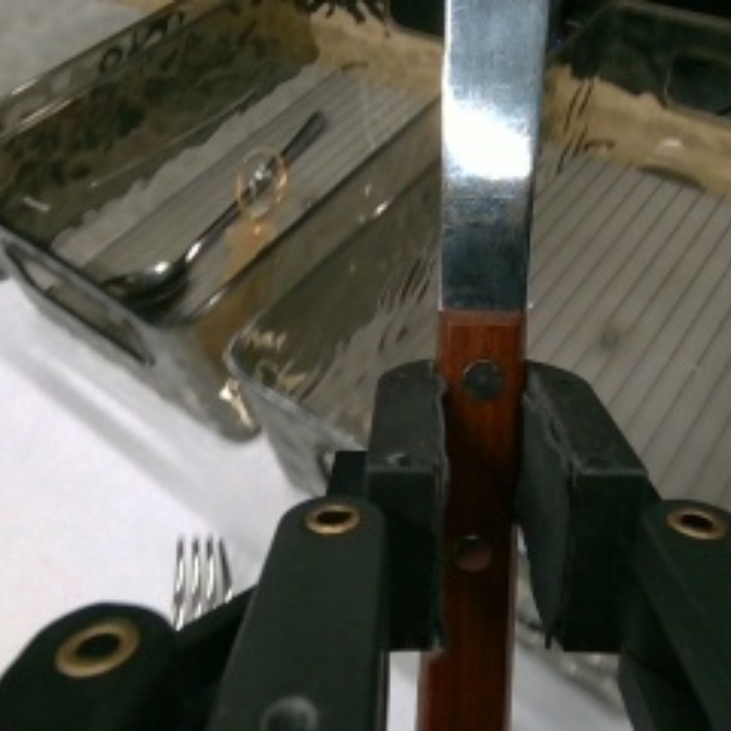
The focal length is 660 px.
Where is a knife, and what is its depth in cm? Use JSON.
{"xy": [482, 306], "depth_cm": 9.2}
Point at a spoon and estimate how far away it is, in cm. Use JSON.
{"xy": [205, 242], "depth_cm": 34.4}
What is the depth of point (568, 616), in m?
0.074
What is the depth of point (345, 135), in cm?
39.1
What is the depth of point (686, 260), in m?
0.307
